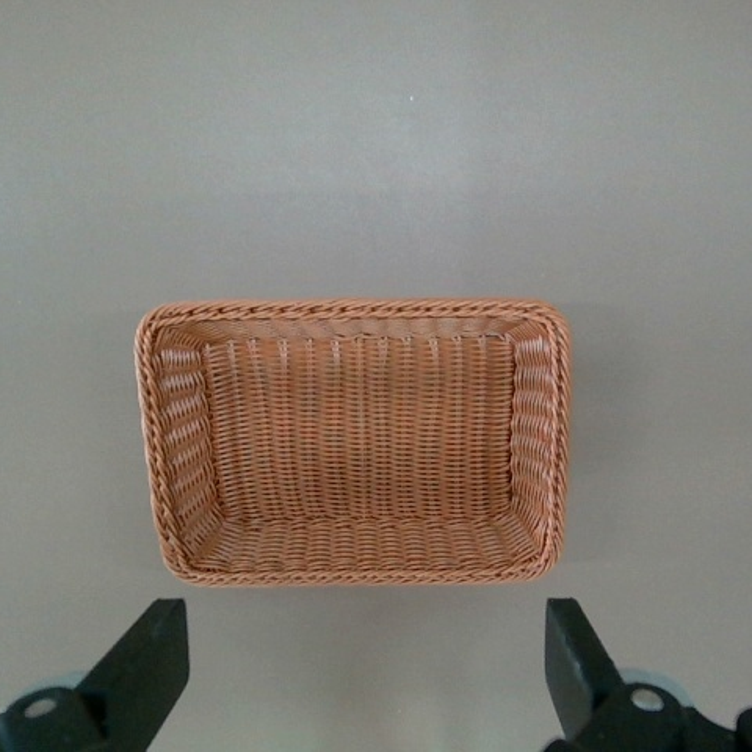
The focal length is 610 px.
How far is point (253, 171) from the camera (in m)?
0.50
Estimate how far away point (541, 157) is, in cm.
50.3
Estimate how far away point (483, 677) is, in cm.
60.8
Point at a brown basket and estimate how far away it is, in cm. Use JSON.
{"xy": [375, 442], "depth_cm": 55.2}
